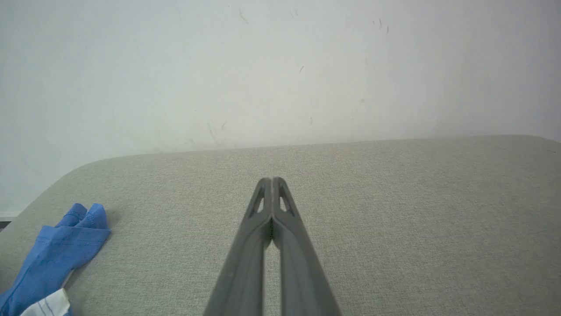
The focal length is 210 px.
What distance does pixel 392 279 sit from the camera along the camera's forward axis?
20.6 cm

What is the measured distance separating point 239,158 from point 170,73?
10.72 inches

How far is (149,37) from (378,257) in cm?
57.1

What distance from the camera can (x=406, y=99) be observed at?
1.734ft

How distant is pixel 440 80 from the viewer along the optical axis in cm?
50.1

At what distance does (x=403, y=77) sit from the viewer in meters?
0.497

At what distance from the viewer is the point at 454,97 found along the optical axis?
0.526 meters

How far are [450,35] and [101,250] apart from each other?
2.397 feet

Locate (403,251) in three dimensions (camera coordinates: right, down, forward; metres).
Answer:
(0.134, 0.091, 0.228)

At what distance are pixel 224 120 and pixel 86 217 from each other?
1.197ft

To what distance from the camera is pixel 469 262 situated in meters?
0.213

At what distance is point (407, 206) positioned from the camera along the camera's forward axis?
277 mm

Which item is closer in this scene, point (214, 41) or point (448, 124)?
point (214, 41)

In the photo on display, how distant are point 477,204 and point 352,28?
39.2 centimetres

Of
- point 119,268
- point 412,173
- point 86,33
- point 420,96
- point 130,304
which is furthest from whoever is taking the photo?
point 420,96

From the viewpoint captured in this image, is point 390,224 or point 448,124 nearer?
point 390,224

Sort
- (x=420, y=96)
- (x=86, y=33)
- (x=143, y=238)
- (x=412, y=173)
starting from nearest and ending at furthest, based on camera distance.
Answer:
1. (x=143, y=238)
2. (x=412, y=173)
3. (x=86, y=33)
4. (x=420, y=96)

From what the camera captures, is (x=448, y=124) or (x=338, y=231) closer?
(x=338, y=231)

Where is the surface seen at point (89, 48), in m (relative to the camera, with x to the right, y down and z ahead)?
(-0.414, -0.259, 0.441)

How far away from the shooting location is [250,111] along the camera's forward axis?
54.1cm

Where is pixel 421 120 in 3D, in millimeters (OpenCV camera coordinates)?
(377, -127, 560)

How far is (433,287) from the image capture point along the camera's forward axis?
19.7 cm

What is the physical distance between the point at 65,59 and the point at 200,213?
510 mm
